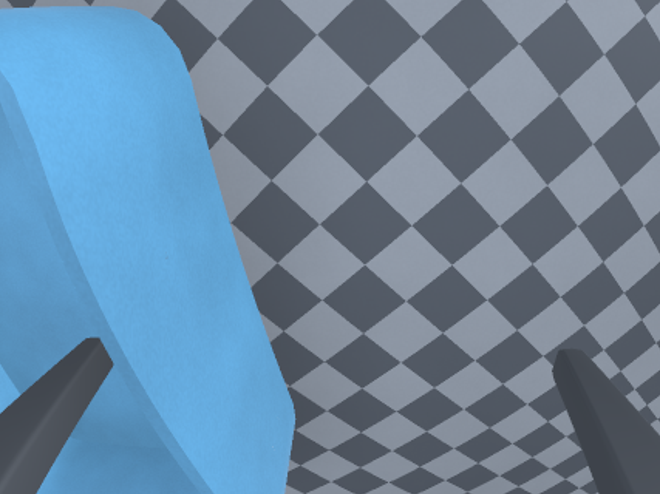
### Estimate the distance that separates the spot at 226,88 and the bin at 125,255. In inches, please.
2.0

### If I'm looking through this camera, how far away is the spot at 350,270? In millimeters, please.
122

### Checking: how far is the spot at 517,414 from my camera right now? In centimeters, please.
14.8

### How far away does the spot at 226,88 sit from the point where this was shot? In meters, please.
0.101

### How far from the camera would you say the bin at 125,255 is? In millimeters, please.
68

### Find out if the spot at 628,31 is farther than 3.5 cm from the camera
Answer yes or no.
Yes.

